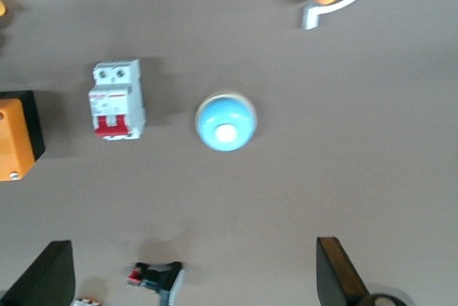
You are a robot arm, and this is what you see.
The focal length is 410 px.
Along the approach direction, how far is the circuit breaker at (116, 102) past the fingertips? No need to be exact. 23 centimeters.
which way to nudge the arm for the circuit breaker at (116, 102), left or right Left.
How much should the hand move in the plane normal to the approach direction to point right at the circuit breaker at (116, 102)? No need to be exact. 9 centimeters left / 3 centimeters up.
